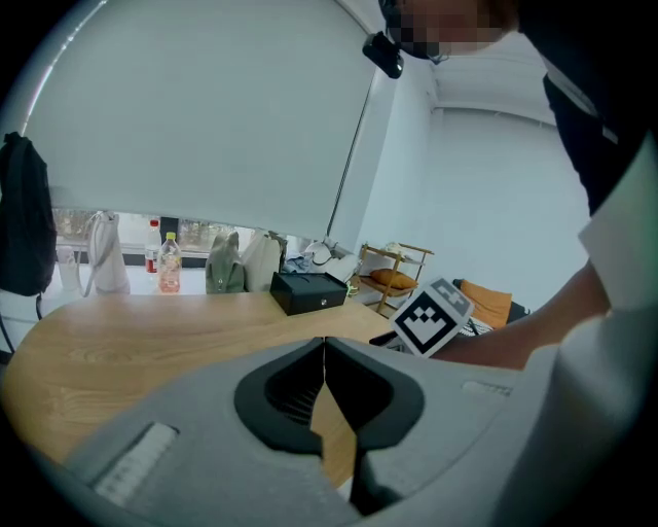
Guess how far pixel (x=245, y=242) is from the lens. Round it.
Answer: About 29 inches.
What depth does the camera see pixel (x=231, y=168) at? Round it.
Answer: About 22 inches.
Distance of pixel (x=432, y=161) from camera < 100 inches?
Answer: Yes.
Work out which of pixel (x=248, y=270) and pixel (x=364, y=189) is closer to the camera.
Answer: Pixel (x=248, y=270).
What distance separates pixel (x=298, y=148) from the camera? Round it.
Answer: About 29 inches.
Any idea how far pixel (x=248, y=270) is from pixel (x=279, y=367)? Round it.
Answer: About 23 inches.
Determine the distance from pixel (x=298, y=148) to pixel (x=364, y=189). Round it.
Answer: About 19 inches.
